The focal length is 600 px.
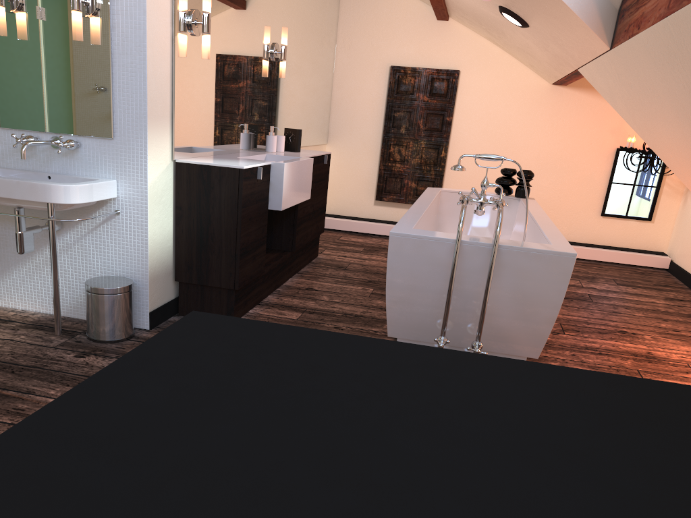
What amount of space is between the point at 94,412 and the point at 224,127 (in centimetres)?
306

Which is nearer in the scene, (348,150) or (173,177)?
(173,177)

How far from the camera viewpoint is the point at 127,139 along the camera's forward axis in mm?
2778

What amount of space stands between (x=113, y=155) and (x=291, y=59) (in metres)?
2.18

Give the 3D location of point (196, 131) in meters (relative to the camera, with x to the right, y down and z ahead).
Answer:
(-0.80, -0.81, 3.20)

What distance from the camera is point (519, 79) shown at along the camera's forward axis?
18.2 ft

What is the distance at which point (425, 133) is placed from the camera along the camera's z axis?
5.79 meters

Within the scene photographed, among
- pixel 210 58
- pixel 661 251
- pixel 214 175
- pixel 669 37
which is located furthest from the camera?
pixel 661 251

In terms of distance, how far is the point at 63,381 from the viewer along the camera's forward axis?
2438 millimetres

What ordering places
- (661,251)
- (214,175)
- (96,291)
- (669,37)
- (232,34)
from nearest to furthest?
1. (669,37)
2. (96,291)
3. (214,175)
4. (232,34)
5. (661,251)

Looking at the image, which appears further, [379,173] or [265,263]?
[379,173]

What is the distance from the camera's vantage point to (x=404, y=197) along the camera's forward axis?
5980mm

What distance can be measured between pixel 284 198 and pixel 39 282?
1367 mm

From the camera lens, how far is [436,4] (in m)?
4.84

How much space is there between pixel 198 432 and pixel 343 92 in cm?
561

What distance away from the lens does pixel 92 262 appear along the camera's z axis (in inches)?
118

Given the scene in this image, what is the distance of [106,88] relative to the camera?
2.72 m

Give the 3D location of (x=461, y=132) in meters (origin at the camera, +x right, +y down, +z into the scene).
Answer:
(1.12, -1.45, 5.77)

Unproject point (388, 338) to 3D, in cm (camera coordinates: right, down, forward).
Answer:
(23, 30, 321)

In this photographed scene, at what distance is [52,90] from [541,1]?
2458mm

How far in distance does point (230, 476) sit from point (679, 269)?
5520mm

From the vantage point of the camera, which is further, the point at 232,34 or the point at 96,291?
the point at 232,34

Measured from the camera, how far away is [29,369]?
8.25 feet
